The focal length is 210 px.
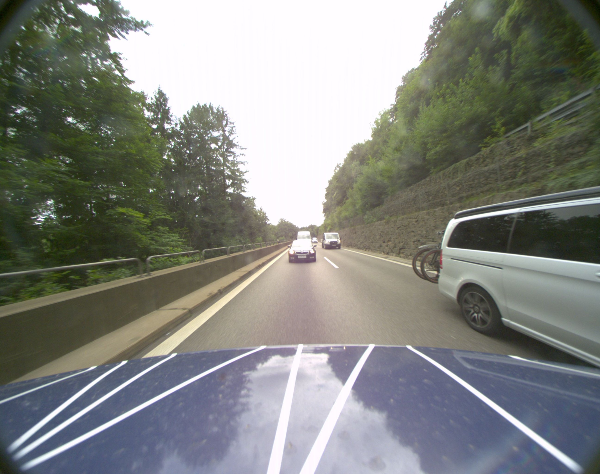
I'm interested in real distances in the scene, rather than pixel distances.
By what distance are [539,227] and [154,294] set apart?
6.23 m

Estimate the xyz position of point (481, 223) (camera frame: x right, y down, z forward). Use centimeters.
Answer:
(280, -24, 327)

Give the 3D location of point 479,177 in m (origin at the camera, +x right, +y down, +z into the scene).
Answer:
(8.15, -2.83, 9.62)

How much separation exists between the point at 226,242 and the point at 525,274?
2318cm

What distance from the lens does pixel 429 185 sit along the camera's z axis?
46.7ft

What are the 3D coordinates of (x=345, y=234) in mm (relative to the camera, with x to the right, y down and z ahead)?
(6947, -819, 32628)

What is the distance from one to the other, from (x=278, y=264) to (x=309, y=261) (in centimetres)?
220

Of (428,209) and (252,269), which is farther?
(428,209)

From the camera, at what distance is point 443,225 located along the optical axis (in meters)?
4.12

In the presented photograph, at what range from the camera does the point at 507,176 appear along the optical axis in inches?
321

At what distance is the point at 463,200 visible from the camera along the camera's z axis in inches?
390

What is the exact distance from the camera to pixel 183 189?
2100cm

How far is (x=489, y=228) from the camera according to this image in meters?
3.04

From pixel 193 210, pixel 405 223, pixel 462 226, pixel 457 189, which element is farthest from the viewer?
pixel 193 210

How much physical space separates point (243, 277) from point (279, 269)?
10.4ft

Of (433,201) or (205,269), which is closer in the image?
(205,269)

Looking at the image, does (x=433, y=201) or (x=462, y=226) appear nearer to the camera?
(x=462, y=226)

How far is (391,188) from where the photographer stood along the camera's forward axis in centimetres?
2012

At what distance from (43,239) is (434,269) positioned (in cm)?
1225

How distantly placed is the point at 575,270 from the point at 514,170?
8.49m

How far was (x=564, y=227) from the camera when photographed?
7.94 ft

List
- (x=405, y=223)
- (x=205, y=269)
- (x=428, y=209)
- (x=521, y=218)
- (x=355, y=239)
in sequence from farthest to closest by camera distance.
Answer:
(x=355, y=239) > (x=405, y=223) > (x=428, y=209) > (x=205, y=269) > (x=521, y=218)

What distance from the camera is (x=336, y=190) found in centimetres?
6541
